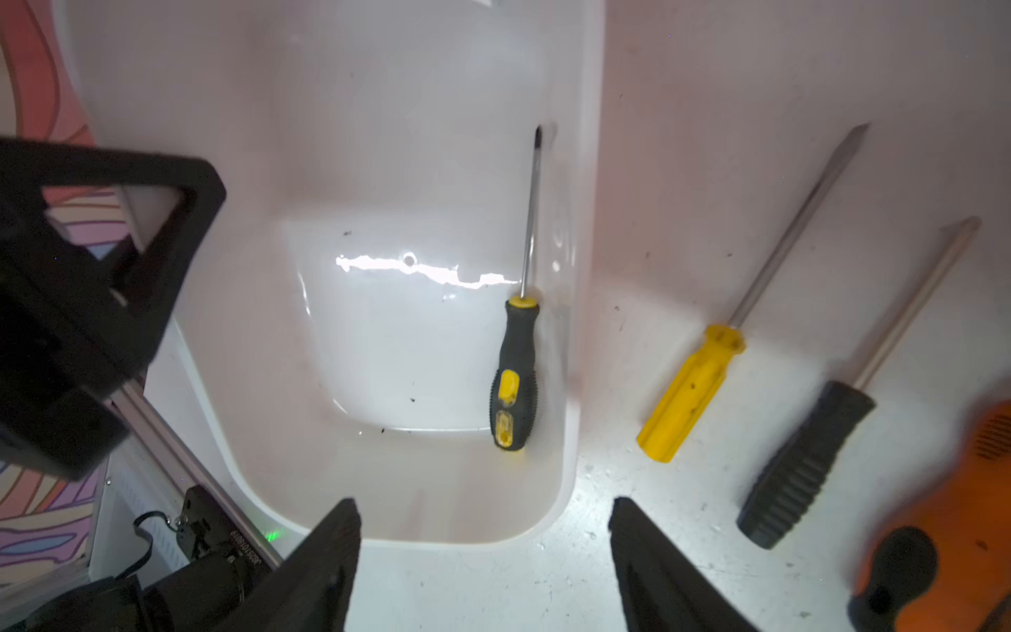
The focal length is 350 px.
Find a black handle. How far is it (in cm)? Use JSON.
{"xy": [795, 475], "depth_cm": 14.7}
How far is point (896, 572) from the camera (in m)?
0.130
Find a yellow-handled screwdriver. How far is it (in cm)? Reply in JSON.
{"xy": [696, 383], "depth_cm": 16.2}
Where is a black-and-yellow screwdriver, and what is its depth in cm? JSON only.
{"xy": [514, 387], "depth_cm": 18.6}
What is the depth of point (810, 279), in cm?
15.6
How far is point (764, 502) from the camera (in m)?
0.152
